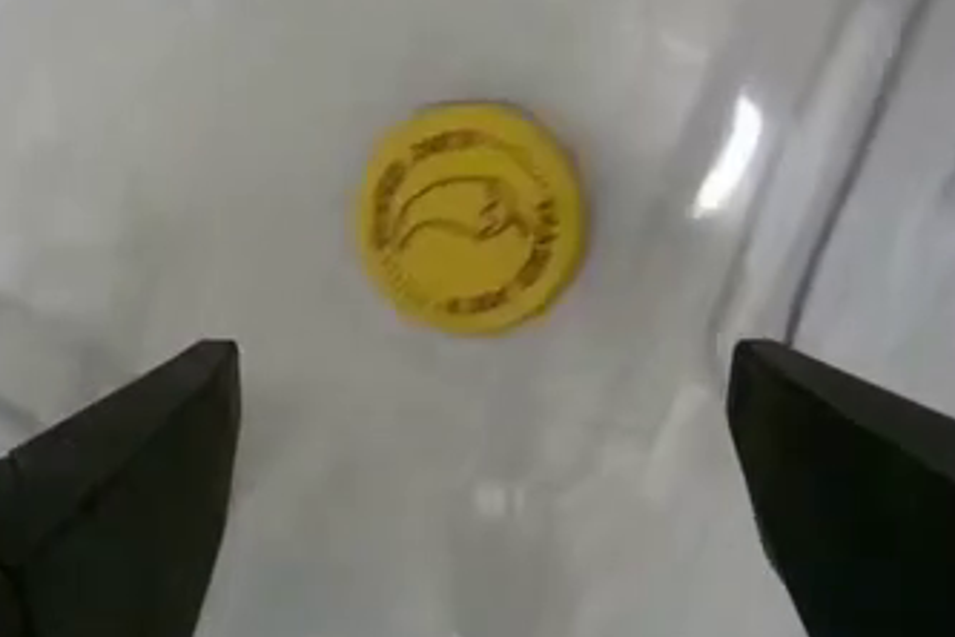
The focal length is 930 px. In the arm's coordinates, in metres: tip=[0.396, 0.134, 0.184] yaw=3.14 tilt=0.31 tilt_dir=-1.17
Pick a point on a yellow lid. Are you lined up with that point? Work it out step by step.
Yellow lid: at (468, 208)
Spot straight below the gripper: (504, 286)
Error right in the image ~ -0.007 m
Error up in the image ~ 0.015 m
Image right, in the arm's axes = (cos(yaw), sin(yaw)) = (cos(3.14), sin(3.14)) = (-1.000, 0.002)
Image up, in the arm's axes = (-sin(yaw), cos(yaw)) = (-0.002, -1.000)
Move = error right * image right + error up * image up = -0.007 * (-1.000, 0.002) + 0.015 * (-0.002, -1.000) = (0.007, -0.015) m
New position = tip + move = (0.396, 0.134) + (0.007, -0.015) = (0.403, 0.119) m
Length of the move = sqrt(0.007**2 + (-0.015)**2) = 0.017 m
Lined up (within 0.02 m)? 0.017 < 0.02, so yes
